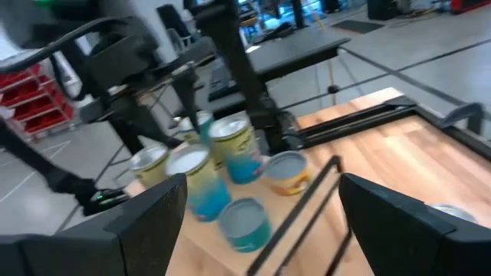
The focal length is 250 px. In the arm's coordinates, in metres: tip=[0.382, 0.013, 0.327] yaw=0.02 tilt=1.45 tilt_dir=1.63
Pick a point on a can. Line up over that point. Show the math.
Can: at (234, 142)
Going straight down, the gripper lands: below the image
Offset right in the image ≈ -0.060 m
Offset up in the image ≈ 0.243 m
Image right, in the arm's axes = (cos(yaw), sin(yaw)) = (cos(0.02), sin(0.02)) = (1.000, 0.020)
Image up, in the arm's axes = (-sin(yaw), cos(yaw)) = (-0.020, 1.000)
Move = offset right × image right + offset up × image up = -0.060 × (1.000, 0.020) + 0.243 × (-0.020, 1.000) = (-0.065, 0.242) m
New position = tip + move = (0.382, 0.013) + (-0.065, 0.242) = (0.317, 0.255) m
Length of the move = √((-0.065)² + 0.242²) = 0.251 m
Lined up before the move (within 0.02 m)? 0.251 ≥ 0.02, so no
